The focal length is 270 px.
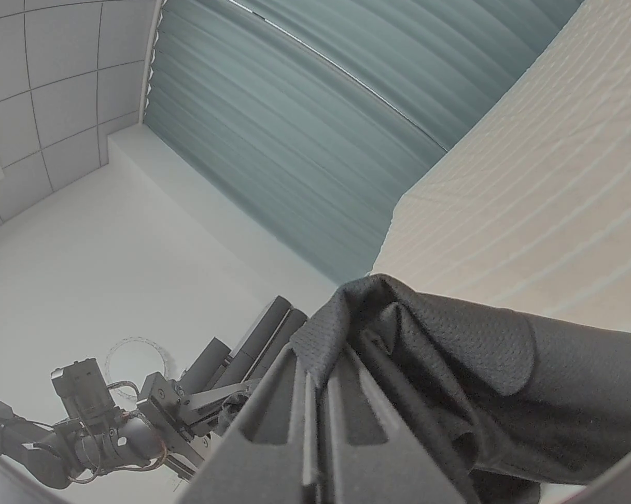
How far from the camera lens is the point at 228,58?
163.2 centimetres

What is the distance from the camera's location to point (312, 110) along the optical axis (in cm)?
167.1

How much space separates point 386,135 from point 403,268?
3.586 ft

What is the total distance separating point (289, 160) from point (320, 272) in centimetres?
119.3

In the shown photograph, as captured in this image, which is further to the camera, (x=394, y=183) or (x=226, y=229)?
(x=226, y=229)

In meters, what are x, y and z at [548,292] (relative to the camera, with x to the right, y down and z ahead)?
(0.340, 0.073, 0.326)

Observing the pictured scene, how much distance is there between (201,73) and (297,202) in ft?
4.523

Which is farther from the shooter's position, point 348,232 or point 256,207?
point 256,207

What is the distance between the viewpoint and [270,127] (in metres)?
1.891

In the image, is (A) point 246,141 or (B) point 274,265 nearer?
(A) point 246,141

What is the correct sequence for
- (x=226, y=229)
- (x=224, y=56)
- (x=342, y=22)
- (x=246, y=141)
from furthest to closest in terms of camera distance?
(x=226, y=229) > (x=246, y=141) > (x=224, y=56) > (x=342, y=22)

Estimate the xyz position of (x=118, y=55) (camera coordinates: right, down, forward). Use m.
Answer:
(-1.713, -1.603, 1.563)

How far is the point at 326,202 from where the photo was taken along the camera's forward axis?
214.2cm

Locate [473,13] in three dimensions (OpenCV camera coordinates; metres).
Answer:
(0.854, -1.195, 0.930)

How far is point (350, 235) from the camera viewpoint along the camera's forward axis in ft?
7.446

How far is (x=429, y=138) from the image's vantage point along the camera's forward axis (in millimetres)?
1481

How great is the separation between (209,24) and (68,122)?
59.84 inches

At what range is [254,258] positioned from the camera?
8.000 feet

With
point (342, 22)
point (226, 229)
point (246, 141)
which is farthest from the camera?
point (226, 229)

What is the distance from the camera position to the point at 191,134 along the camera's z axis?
2260 millimetres

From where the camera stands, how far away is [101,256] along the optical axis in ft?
6.708

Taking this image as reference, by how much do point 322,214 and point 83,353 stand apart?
226.8 cm

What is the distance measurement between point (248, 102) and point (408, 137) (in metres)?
1.236
